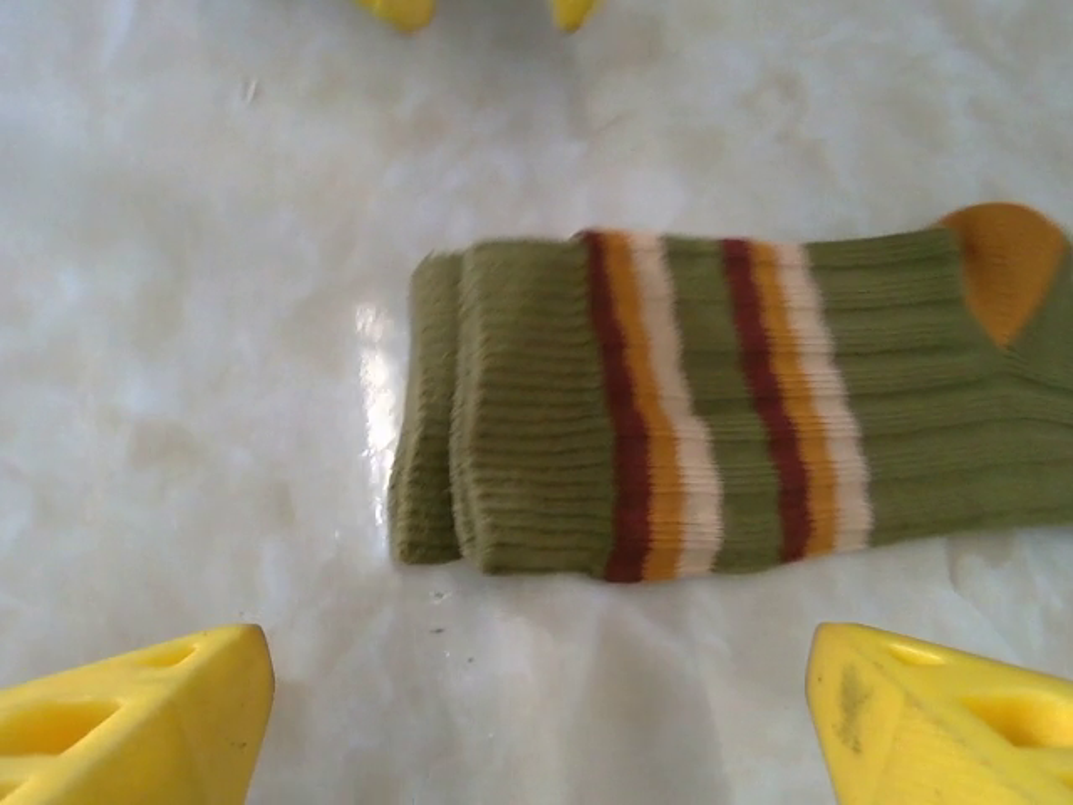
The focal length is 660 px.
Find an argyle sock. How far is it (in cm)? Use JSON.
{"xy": [683, 406], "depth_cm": 16.9}
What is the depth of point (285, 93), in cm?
18.1
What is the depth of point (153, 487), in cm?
14.6
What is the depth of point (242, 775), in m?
0.084
